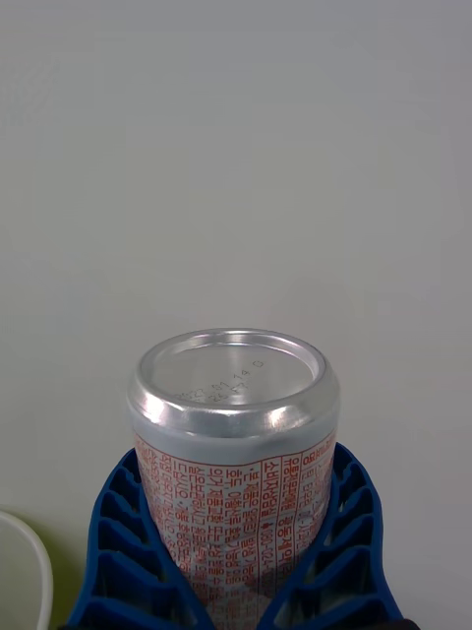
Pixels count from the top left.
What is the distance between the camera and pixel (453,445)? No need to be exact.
The camera is 21 centimeters from pixel (453,445).

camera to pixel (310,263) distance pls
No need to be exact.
21 centimeters or so.

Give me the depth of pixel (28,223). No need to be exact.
Close to 24 centimeters.

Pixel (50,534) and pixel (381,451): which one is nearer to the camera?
That would be pixel (381,451).

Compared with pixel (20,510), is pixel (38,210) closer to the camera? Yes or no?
yes

